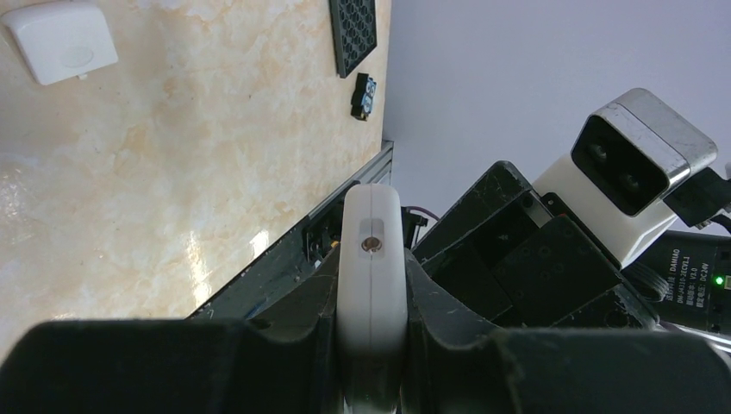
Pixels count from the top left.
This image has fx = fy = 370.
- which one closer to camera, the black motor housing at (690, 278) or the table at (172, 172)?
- the black motor housing
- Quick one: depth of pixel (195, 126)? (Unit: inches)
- 12.3 in
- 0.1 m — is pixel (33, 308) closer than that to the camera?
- no
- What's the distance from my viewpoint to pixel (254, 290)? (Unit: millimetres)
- 449 mm
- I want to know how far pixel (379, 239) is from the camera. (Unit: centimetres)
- 10.1 cm
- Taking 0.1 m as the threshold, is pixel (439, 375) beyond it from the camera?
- no
